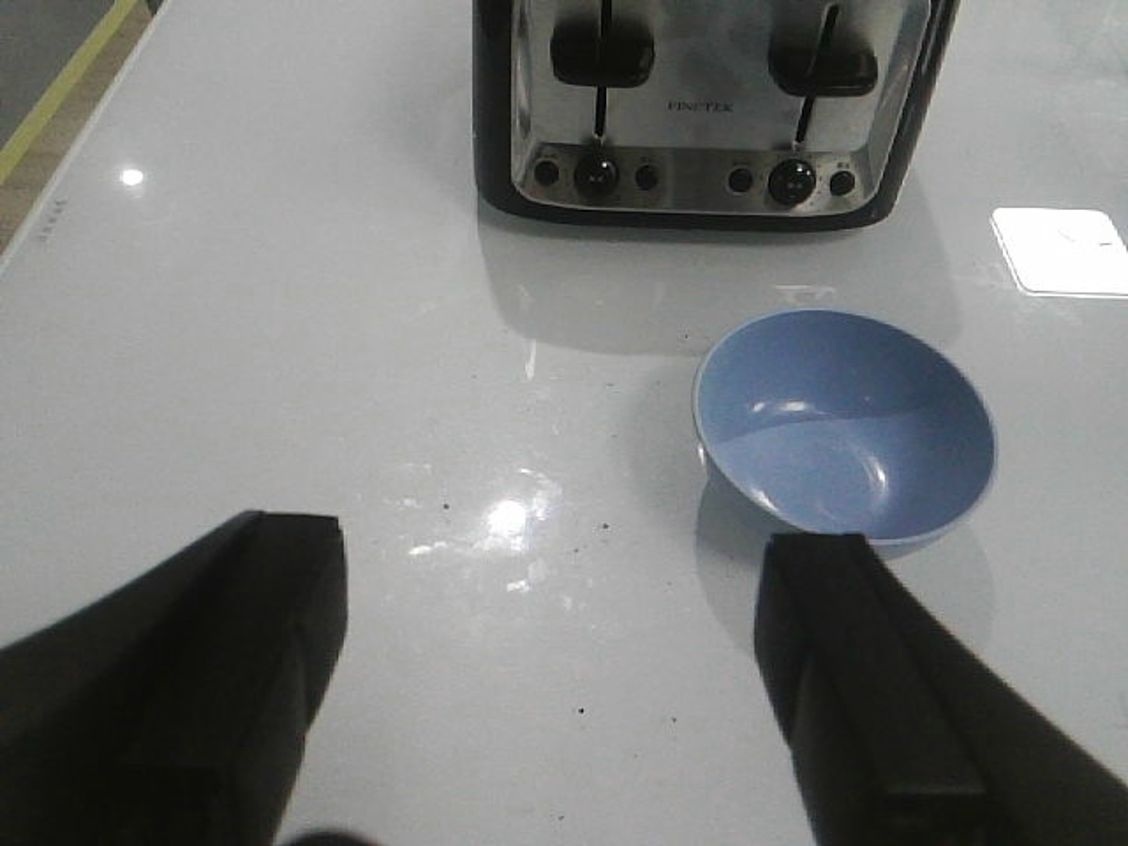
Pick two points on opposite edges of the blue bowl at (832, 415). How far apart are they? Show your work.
Real size ≈ 13.1 cm
Edges: (695, 395), (993, 456)
Size in the image = √((993 - 695)² + (456 - 395)²) = 304 px
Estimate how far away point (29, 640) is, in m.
0.080
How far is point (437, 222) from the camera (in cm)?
55.6
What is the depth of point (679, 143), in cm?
50.1
